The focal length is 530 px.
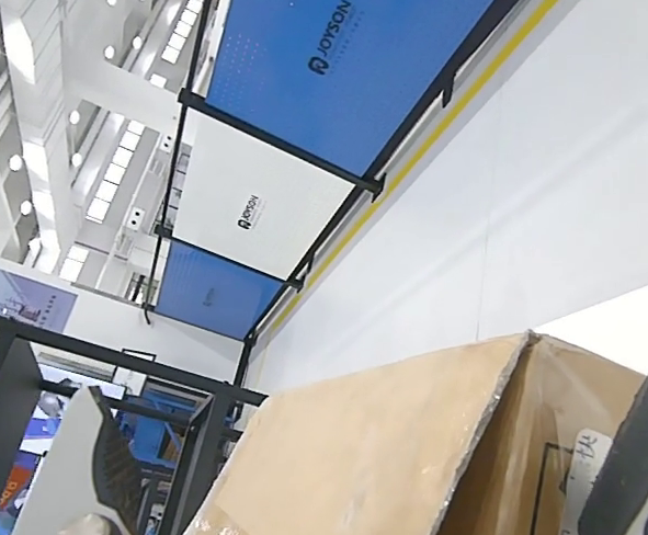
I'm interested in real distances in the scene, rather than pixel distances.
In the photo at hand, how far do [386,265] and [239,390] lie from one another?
1.682 meters

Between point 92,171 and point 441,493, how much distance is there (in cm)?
703.1

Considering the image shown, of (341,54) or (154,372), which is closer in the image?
(154,372)

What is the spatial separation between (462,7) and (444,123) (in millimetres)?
523

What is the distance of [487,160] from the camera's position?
197.6 cm

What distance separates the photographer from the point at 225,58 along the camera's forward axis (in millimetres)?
2610

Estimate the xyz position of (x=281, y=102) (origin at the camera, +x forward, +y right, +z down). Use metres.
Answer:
(2.752, -0.231, -0.766)

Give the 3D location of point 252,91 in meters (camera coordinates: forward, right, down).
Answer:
(2.735, -0.365, -0.810)

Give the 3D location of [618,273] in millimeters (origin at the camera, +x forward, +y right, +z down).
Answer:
(1129, 652, 24)

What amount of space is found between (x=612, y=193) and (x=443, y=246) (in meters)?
0.848

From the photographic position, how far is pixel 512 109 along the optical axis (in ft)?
6.288

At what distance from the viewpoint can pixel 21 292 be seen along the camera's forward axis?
143.22 inches

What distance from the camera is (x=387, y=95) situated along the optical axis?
8.468ft

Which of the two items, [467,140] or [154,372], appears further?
[467,140]

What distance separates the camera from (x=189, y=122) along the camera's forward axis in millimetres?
2949

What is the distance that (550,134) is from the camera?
161.9 cm

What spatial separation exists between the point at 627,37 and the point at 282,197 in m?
2.205

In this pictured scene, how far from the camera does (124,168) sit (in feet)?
21.664

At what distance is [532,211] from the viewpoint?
61.27 inches

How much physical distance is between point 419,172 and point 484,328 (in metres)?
1.177
